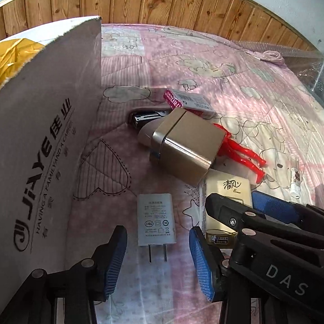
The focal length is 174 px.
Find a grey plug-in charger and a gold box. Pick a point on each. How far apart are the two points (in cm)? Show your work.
Grey plug-in charger: at (156, 219), depth ≈ 13.8 cm
Gold box: at (186, 146), depth ≈ 13.1 cm
Difference in the image plane ≈ 6.2 cm
Depth difference = 13.8 − 13.1 = 0.7 cm
Distance = √(difference in the image plane² + depth difference²) = √(6.2² + 0.7²) = 6.2 cm
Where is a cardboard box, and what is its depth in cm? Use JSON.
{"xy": [17, 163], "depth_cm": 6.1}
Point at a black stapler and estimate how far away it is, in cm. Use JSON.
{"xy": [146, 117], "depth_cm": 18.3}
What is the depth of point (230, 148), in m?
0.194
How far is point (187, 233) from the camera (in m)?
0.154
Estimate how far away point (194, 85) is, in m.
0.255
